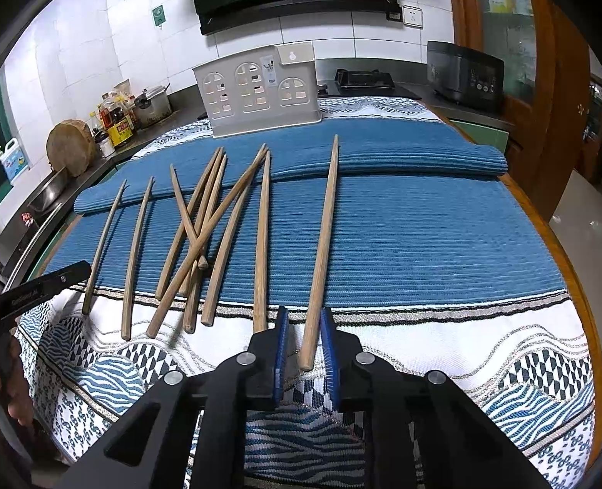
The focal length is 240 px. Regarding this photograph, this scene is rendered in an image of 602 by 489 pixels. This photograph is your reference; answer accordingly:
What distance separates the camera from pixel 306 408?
9.4cm

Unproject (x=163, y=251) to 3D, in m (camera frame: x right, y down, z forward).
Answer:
(-0.125, 0.005, 0.191)

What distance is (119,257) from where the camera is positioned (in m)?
0.197

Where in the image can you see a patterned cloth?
(495, 359)

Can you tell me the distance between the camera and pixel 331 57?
851 mm

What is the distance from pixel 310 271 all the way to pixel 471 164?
21.3 centimetres

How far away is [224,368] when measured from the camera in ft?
0.230

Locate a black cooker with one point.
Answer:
(464, 76)

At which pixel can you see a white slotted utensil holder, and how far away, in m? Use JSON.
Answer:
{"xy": [256, 93], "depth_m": 0.307}

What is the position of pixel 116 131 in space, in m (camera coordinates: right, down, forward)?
(-0.828, -0.522, 0.737)

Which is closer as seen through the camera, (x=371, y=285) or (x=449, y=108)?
(x=371, y=285)

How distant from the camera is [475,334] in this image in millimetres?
102

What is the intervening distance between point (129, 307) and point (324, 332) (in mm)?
153

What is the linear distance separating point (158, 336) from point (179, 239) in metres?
0.087

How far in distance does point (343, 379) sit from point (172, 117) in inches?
49.65

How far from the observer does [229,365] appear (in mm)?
72

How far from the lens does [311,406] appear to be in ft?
0.308

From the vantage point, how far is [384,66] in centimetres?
83.0

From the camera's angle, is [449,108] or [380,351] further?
[449,108]

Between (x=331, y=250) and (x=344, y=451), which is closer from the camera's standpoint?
(x=344, y=451)
